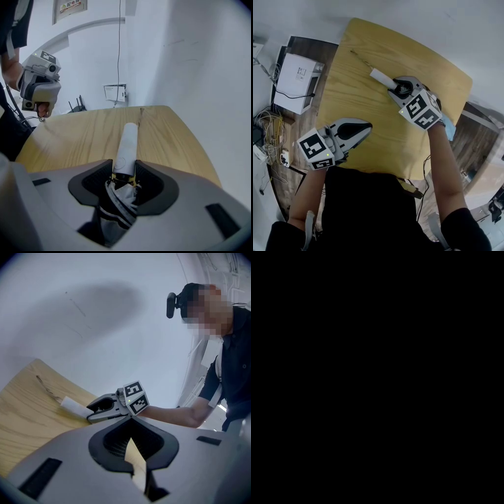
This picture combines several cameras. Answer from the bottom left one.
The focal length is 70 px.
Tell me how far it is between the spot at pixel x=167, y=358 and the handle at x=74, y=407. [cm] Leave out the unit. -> 84.5
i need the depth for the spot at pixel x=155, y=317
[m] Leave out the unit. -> 0.390
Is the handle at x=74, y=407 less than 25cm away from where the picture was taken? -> yes
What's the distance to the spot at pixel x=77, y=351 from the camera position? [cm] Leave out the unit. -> 28.6
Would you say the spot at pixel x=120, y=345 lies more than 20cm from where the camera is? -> yes
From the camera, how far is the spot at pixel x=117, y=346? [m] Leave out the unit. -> 0.373
